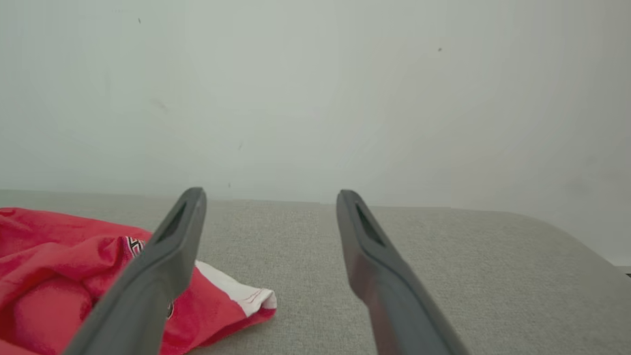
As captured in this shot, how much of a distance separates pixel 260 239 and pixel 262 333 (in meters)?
0.120

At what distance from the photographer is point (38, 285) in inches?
8.05

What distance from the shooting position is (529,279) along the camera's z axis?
1.142 ft

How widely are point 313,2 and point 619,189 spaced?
756 mm

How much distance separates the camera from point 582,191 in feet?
2.520

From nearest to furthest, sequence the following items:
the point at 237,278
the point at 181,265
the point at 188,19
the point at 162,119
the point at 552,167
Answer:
the point at 181,265 → the point at 237,278 → the point at 188,19 → the point at 162,119 → the point at 552,167

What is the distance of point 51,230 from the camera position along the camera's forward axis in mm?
264

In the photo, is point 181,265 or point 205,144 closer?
point 181,265

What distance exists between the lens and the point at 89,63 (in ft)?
1.950

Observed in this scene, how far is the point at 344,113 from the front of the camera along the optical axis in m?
0.667

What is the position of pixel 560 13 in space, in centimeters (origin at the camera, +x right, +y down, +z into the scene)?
(43.8, -29.4, 61.4)

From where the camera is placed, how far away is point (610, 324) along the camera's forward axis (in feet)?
1.004

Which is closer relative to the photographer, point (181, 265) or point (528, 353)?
point (181, 265)

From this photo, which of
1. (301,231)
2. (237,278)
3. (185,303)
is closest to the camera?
(185,303)

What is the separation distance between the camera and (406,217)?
44.8 cm

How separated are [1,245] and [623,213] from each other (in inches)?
42.75

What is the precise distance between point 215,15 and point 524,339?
0.618 m

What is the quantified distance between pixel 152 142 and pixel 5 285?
517 mm

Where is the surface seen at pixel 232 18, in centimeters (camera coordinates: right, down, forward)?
(-15.0, -29.3, 58.1)

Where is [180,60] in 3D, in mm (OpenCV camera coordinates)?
(-260, -224, 605)

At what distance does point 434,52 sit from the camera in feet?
2.066

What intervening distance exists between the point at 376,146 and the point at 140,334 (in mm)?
663

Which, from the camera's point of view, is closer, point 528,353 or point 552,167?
point 528,353
